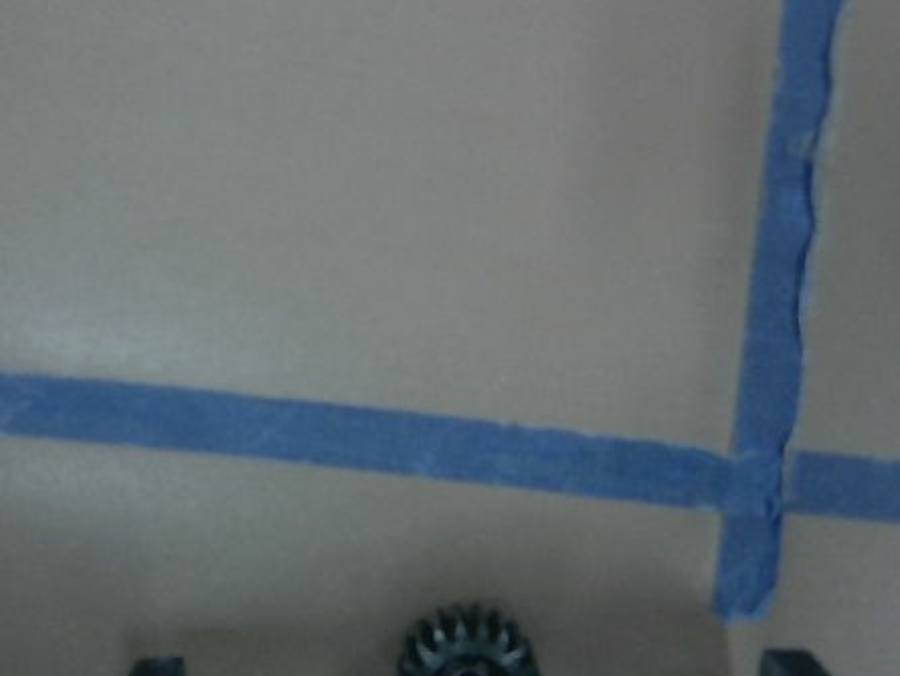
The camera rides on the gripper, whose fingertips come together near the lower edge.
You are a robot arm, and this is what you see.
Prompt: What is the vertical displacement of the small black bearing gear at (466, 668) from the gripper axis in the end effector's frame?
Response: In the gripper's frame, the small black bearing gear at (466, 668)'s up/down displacement from the approach line is 8 mm up.

